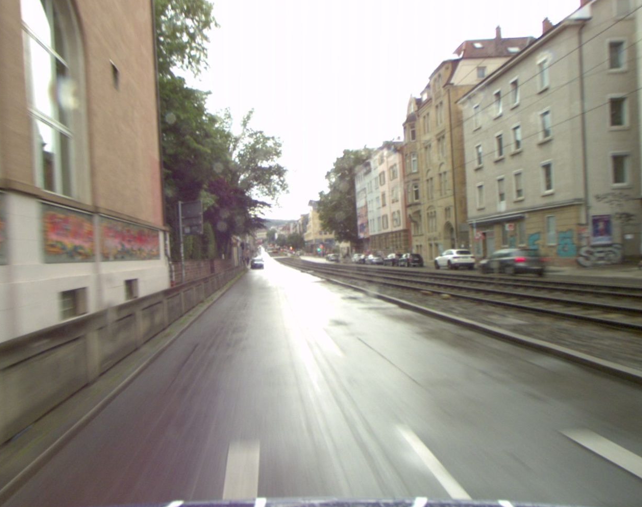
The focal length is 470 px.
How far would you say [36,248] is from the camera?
8065mm

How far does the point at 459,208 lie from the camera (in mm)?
47638

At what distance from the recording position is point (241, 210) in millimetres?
45008

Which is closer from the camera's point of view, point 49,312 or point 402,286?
point 49,312

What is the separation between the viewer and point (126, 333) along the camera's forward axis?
672 cm

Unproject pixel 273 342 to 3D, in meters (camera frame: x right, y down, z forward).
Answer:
(-0.99, 1.73, 9.07)

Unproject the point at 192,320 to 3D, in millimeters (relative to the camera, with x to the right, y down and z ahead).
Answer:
(-3328, 1705, 11631)

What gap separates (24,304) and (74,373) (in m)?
3.50

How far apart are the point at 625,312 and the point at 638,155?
2445cm

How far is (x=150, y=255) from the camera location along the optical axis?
16527 millimetres

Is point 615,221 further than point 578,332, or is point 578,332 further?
point 615,221

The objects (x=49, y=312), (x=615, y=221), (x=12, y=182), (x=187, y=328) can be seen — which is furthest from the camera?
(x=615, y=221)

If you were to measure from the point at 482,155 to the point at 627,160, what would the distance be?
14.4 meters

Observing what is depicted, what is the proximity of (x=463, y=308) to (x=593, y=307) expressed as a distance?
2797 millimetres

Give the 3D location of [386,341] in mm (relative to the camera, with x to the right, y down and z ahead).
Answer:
(1066, 1559, 8527)

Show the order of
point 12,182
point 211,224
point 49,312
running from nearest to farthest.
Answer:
point 12,182, point 49,312, point 211,224

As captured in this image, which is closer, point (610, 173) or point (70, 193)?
point (70, 193)

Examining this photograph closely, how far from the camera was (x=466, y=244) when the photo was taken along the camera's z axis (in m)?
38.9

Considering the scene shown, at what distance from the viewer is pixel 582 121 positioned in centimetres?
3047

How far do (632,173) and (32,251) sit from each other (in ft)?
109

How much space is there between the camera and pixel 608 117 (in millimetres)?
30628

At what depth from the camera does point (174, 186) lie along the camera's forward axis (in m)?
23.3

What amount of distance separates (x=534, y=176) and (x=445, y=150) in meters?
16.1
